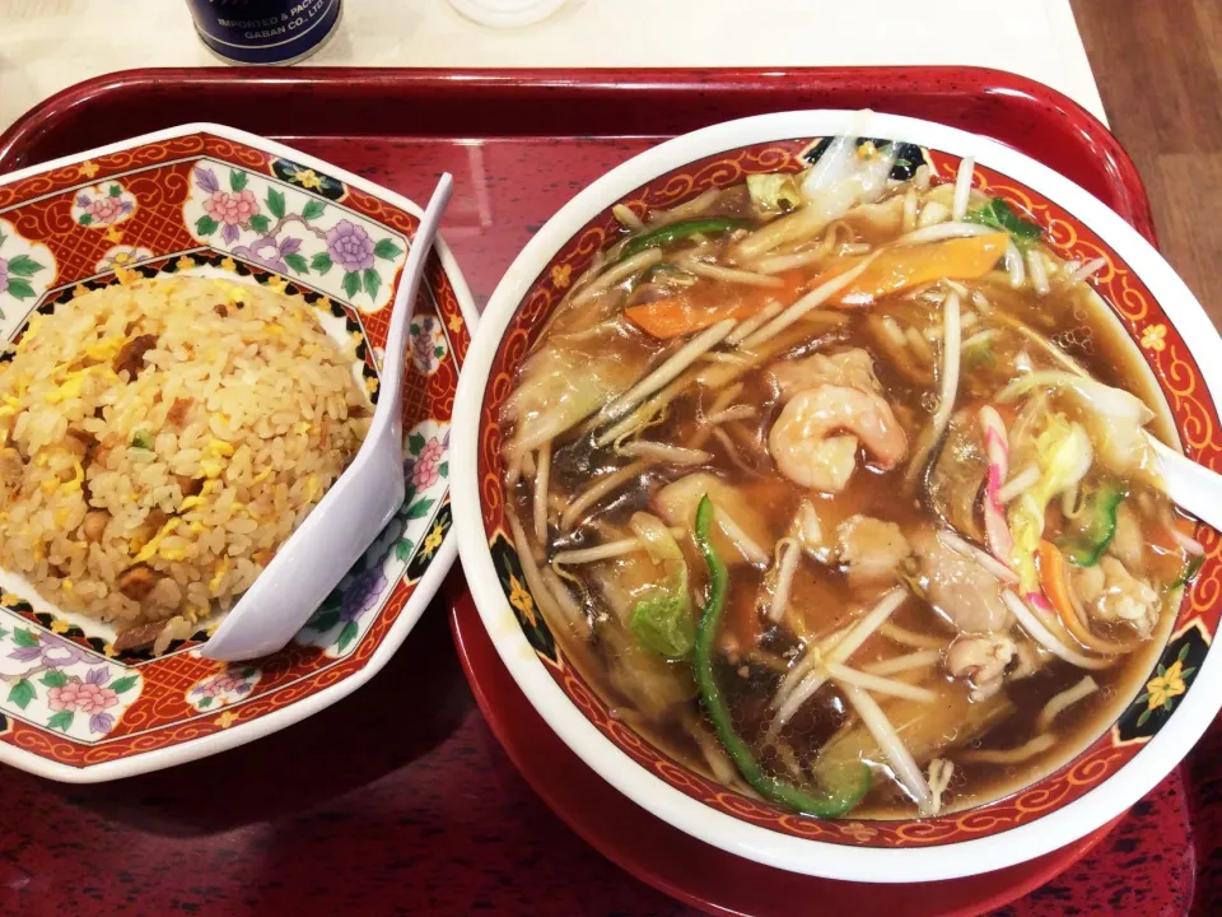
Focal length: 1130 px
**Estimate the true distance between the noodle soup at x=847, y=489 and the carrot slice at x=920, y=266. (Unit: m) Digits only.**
0.08

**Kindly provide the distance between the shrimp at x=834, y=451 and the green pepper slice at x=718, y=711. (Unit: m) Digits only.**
0.08

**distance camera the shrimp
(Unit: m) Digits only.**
0.31

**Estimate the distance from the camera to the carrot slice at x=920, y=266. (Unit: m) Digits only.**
0.34

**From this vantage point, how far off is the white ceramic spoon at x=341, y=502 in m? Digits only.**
0.31

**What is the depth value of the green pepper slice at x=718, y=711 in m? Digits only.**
0.29

